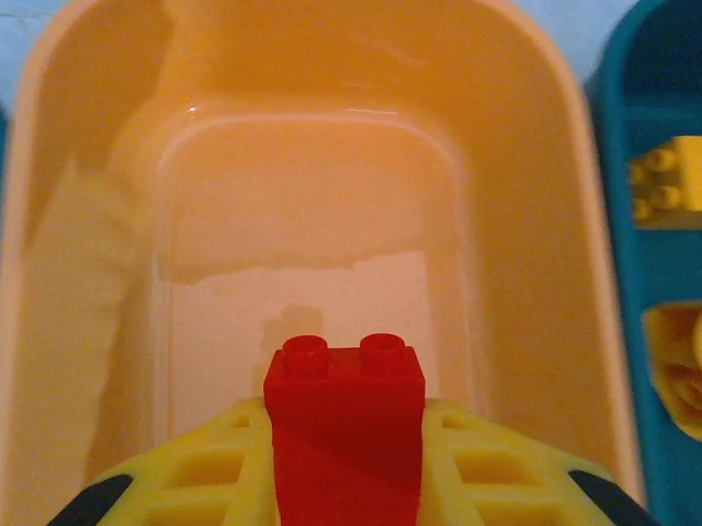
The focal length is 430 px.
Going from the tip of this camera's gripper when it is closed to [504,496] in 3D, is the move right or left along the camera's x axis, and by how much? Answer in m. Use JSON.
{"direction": "right", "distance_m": 0.021}

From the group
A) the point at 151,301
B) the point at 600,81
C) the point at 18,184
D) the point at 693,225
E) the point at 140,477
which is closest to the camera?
the point at 140,477

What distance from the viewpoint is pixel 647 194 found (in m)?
0.180

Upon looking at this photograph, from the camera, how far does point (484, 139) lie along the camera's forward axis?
16.5 centimetres

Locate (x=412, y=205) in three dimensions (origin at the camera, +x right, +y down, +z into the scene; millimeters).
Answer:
(29, -25, 183)

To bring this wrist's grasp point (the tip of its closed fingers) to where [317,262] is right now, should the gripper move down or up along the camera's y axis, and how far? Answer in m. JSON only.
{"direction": "up", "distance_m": 0.036}

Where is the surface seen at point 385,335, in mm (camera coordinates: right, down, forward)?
(8, 14, 87)

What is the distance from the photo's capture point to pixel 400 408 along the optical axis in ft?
0.253

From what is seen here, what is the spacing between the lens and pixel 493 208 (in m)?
0.169

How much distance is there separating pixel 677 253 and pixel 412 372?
7.22 inches

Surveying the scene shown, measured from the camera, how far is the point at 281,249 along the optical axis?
17.4cm

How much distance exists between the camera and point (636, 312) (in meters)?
0.120

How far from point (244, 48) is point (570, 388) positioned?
6.10 inches

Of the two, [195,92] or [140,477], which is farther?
[195,92]

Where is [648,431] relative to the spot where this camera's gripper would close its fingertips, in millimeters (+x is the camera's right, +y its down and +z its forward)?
(81, 10, 22)

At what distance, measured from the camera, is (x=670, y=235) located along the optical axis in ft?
0.644

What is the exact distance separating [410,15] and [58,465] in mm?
170

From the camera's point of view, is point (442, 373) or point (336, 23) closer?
point (336, 23)

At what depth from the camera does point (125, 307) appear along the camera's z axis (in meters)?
0.155

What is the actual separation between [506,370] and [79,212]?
0.158m

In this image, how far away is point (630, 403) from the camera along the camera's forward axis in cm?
11.7

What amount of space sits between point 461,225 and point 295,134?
0.080 m

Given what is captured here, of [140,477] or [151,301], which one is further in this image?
[151,301]

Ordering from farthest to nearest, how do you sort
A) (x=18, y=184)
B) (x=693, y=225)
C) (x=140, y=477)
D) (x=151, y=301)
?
(x=693, y=225)
(x=151, y=301)
(x=18, y=184)
(x=140, y=477)

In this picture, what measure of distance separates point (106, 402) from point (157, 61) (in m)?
0.114

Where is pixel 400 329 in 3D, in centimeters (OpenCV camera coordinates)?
(2.3, 2.6, 17.5)

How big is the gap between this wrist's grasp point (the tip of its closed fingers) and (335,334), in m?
0.080
